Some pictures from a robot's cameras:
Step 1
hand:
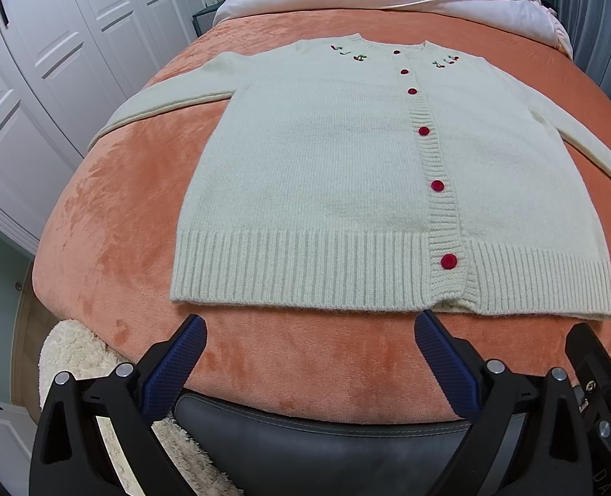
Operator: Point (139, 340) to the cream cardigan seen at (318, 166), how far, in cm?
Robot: Around 22.8 centimeters, point to point.
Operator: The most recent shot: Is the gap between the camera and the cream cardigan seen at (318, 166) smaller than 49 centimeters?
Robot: yep
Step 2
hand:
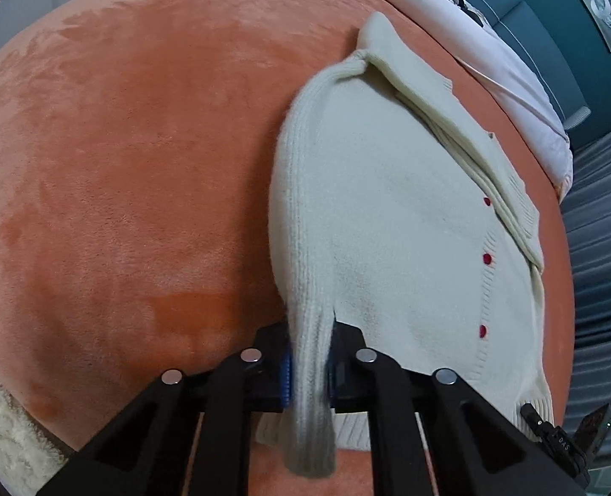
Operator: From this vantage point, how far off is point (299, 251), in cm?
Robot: 10.6 centimeters.
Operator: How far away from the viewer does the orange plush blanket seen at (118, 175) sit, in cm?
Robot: About 10.3 centimeters.
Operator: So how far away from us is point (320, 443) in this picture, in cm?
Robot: Roughly 7.3 centimeters from the viewpoint.
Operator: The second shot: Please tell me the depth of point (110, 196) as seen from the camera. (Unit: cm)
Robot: Close to 9.9 centimeters.
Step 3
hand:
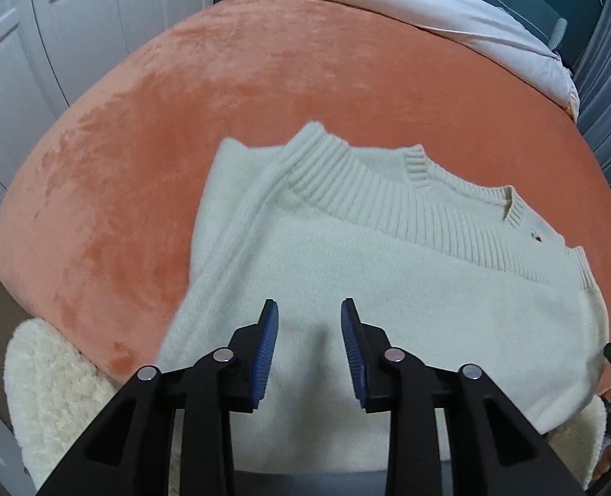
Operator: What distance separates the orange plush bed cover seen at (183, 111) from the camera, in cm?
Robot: The orange plush bed cover seen at (183, 111) sits about 23.7 centimeters away.
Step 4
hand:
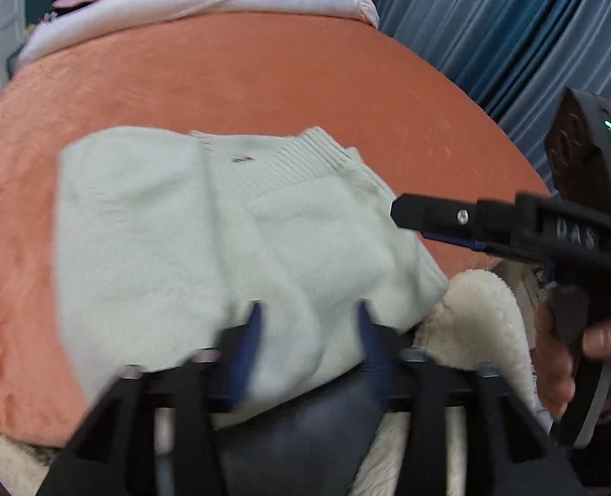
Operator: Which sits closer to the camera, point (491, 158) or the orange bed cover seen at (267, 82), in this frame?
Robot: Should be the orange bed cover seen at (267, 82).
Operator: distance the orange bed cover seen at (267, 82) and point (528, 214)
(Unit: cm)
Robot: 45.6 centimeters or so.
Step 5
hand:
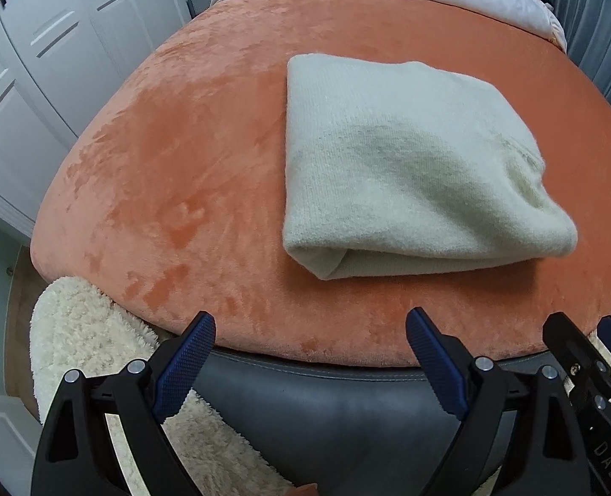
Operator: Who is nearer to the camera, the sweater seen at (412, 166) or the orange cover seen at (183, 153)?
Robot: The sweater, it seems.
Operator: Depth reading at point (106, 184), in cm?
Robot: Close to 24.1 centimeters.
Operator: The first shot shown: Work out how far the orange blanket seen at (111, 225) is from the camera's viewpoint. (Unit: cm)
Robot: The camera is 24.3 centimeters from the orange blanket seen at (111, 225).
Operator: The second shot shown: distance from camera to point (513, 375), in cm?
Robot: Around 21.0 centimeters.
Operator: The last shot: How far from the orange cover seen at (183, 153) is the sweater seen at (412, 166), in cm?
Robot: Estimated: 23.2 centimeters.
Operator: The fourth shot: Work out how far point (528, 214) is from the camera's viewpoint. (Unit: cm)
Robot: 7.6 centimeters from the camera.
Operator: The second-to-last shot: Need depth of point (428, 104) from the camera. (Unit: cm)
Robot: Estimated at 53.5 centimeters.
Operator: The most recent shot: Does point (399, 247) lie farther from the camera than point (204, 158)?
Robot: nope
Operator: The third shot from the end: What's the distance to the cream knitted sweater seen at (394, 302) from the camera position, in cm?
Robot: Roughly 16.0 centimeters.
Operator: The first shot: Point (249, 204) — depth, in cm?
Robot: The depth is 22.0 centimeters.
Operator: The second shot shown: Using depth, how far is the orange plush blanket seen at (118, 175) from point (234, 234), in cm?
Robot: Roughly 7.0 centimeters.
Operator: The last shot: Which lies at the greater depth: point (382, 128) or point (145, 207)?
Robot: Point (145, 207), I'd say.
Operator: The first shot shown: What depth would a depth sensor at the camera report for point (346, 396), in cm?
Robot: About 15.9 centimeters from the camera.
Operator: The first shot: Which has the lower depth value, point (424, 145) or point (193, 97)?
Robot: That would be point (424, 145).
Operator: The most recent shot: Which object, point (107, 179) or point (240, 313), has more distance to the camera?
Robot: Point (107, 179) is deeper.
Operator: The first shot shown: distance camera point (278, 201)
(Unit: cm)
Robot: About 21.9 centimeters from the camera.
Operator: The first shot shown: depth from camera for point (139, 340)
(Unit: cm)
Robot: I'd estimate 18.6 centimeters.
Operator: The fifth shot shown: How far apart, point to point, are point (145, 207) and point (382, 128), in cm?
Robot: About 22.5 centimeters, straight-line.
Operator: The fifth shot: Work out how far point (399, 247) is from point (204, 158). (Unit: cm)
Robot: approx 20.8 centimeters
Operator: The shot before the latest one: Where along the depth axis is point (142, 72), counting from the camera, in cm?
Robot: I'd say 34.5 centimeters.
